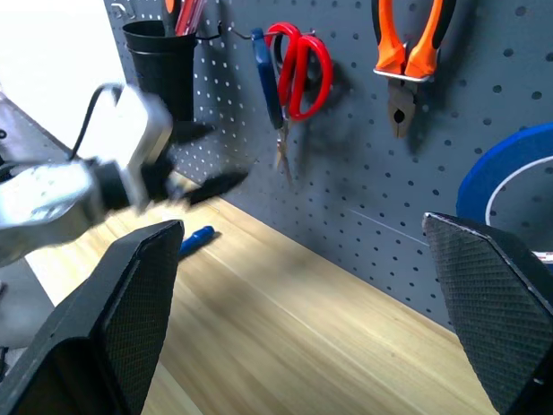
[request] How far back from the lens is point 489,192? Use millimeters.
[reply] The depth is 241 millimeters.
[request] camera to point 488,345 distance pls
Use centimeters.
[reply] 7.5 centimeters or so.
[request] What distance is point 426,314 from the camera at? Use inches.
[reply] Roughly 16.1 inches from the viewpoint.
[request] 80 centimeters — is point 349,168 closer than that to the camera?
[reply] yes
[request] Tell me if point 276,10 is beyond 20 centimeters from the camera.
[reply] yes
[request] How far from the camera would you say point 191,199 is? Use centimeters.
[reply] Looks like 32.5 centimeters.
